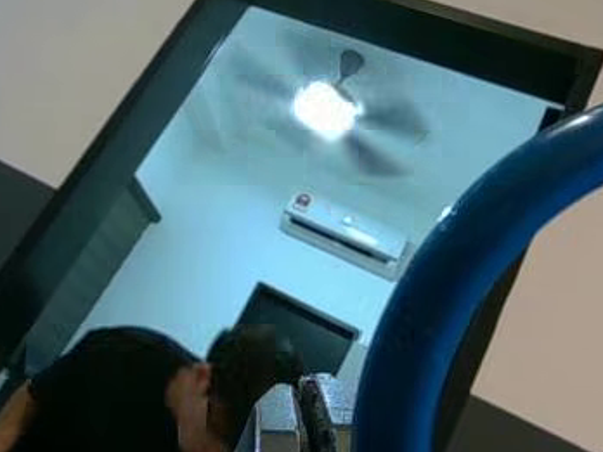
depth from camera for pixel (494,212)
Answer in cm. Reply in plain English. Pixel (494,212) lies at roughly 6.8 cm from the camera.
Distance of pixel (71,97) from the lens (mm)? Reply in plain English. The camera sees pixel (71,97) at a depth of 1310 mm.
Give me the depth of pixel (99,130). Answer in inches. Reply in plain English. From where the picture was taken, pixel (99,130) is about 51.1 in away.
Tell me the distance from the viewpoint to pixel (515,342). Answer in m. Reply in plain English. Measured from the camera, pixel (515,342) is 1.079 m away.
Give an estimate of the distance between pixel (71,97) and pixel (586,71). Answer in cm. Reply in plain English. Straight-line distance, pixel (71,97) to pixel (586,71): 95.4 cm.
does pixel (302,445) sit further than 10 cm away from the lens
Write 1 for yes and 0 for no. 0
